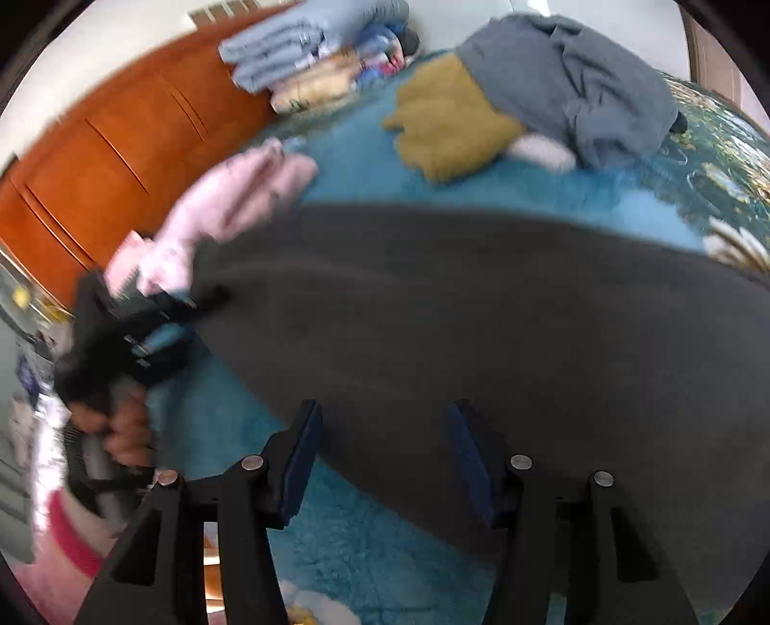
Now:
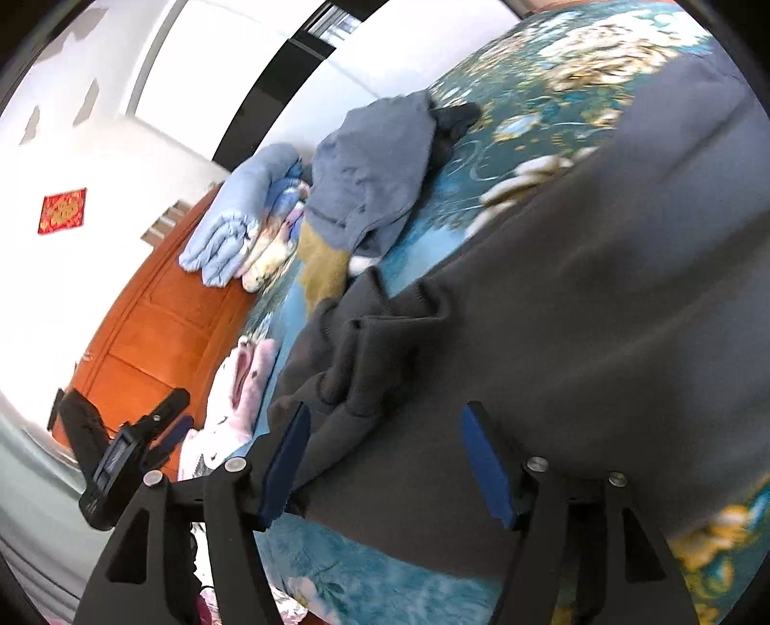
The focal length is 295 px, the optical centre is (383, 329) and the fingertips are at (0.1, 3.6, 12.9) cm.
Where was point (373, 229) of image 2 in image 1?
[617, 141]
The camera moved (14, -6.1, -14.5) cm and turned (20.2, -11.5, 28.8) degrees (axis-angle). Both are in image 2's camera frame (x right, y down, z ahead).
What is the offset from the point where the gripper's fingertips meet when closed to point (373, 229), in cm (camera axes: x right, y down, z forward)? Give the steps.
Match in image 1: (617, 141)
Lens distortion: too large to triangulate
Depth ~ 30.7 cm
Right of the camera ~ -1.1 cm
Down from the camera ~ -10.9 cm
Offset = (right, down, depth) - fingertips = (-1.1, -10.9, 30.7) - (0.1, 3.6, 12.9) = (-1.2, -14.5, 17.8) cm
Would the fingertips close on that exact spot? no
